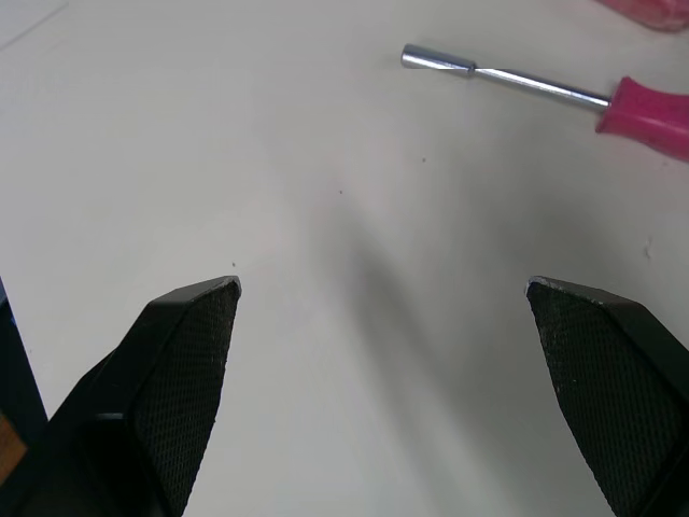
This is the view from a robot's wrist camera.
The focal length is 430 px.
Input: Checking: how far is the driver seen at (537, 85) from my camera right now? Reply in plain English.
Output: The distance between the lens and the driver seen at (537, 85) is 173 mm.
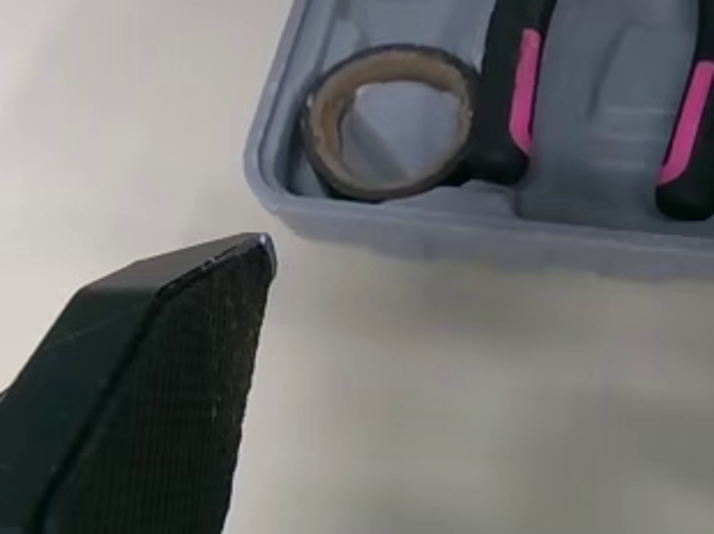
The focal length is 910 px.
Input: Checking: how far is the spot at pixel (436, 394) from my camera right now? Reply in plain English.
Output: The distance between the lens and the spot at pixel (436, 394) is 180 mm.
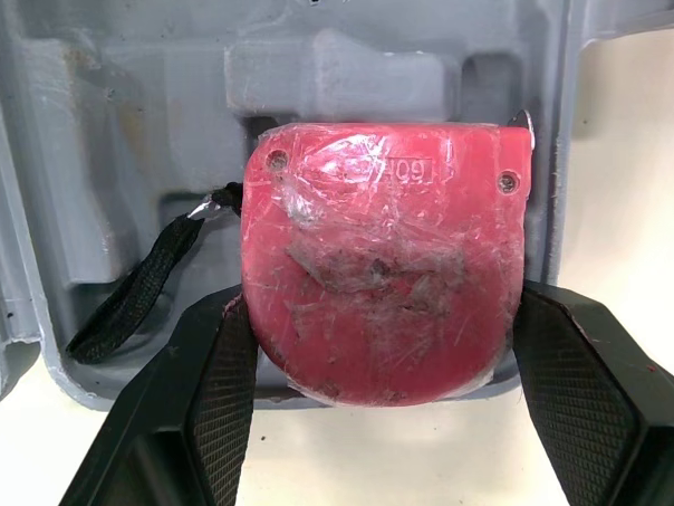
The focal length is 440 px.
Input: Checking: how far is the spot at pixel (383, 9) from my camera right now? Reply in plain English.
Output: The distance between the lens and the spot at pixel (383, 9) is 96 mm.
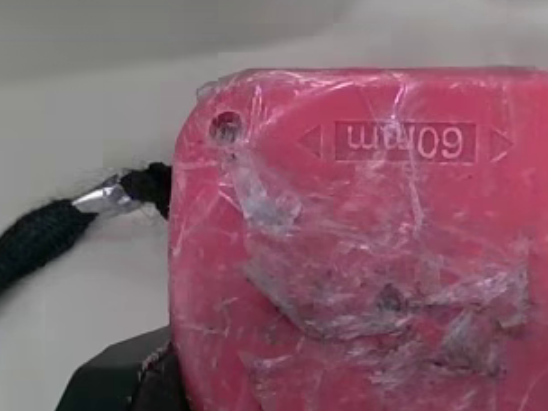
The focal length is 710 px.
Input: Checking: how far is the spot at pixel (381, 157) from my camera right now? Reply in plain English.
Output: The distance between the lens and the spot at pixel (381, 157) is 86 mm.
